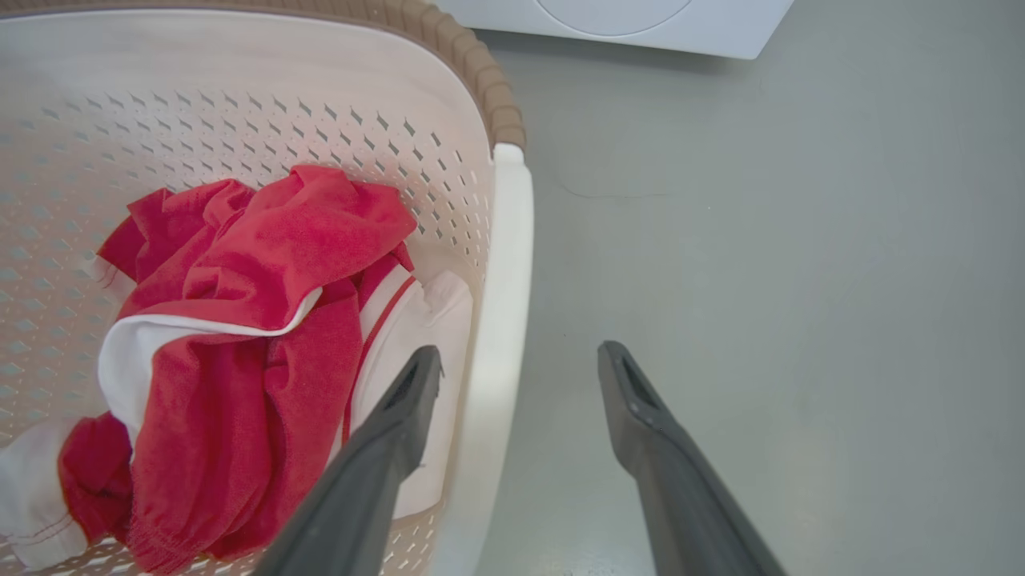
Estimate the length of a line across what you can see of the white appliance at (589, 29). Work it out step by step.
Physical size: about 19.3 cm
Endpoints: (488, 29), (774, 29)
Size in pixels = 774 - 488 = 286 px
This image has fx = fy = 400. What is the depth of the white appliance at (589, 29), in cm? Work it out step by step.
Distance = focal length * physical size / size in pixels = 400 * 19.3 / 286 = 27.0 cm
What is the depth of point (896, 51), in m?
0.287
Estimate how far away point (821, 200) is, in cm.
26.0
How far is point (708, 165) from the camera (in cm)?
27.3
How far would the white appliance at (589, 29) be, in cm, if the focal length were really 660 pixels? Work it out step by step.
Distance = focal length * physical size / size in pixels = 660 * 19.3 / 286 = 44.5 cm
